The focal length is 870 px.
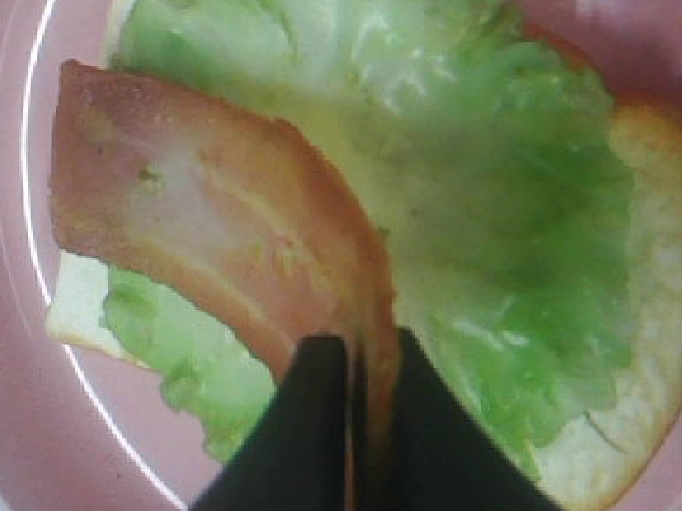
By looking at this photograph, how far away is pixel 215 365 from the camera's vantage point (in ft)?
0.612

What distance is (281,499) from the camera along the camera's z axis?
81mm

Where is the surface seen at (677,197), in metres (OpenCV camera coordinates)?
(0.054, -0.009, 0.140)

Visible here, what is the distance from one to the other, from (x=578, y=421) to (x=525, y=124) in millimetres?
53

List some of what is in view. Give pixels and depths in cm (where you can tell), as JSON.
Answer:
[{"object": "lettuce leaf", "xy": [480, 183], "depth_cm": 14.9}, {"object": "bacon strip", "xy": [210, 210]}]

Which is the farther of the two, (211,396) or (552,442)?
(211,396)

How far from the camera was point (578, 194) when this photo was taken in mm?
144

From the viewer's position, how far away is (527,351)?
15.2 cm

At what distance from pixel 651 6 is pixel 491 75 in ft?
0.103

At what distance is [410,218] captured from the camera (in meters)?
0.154

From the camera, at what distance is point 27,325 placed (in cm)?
23.1

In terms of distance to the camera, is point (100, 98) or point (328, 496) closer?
point (328, 496)

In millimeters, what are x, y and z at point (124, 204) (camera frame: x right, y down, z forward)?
(-39, -9, 157)

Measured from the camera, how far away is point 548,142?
14.4 centimetres

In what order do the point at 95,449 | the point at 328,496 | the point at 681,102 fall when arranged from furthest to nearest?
1. the point at 95,449
2. the point at 681,102
3. the point at 328,496

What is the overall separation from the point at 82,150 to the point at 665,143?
10.1 centimetres

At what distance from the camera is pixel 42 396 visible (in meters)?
0.233

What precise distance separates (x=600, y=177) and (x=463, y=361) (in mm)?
41
